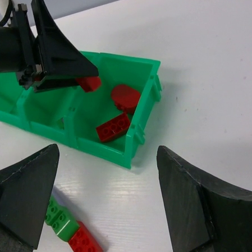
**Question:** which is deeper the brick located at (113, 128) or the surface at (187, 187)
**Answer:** the brick located at (113, 128)

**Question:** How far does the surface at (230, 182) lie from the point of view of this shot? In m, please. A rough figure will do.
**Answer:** roughly 0.33 meters

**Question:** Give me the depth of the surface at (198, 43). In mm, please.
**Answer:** roughly 443 millimeters

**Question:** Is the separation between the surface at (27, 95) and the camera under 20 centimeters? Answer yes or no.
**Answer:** no

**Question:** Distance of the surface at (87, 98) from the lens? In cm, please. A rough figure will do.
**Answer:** roughly 39 centimeters

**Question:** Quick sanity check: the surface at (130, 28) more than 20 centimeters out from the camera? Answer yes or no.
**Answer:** yes

